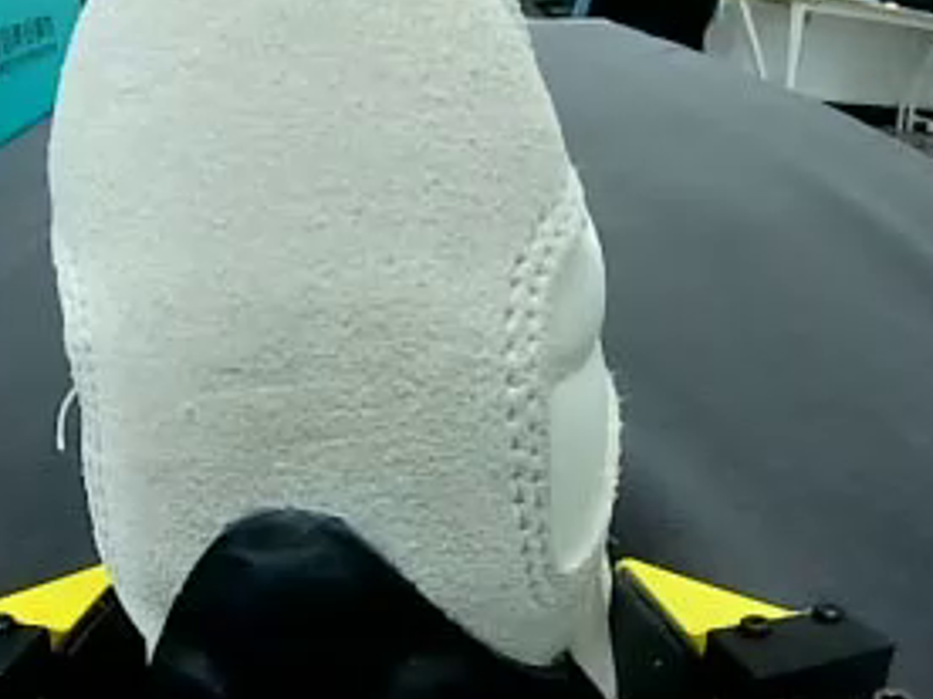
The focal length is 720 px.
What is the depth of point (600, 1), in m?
2.06
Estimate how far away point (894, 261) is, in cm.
24.1
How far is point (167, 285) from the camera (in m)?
0.07
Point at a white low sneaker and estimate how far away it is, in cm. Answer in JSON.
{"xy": [322, 292], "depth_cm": 6.7}
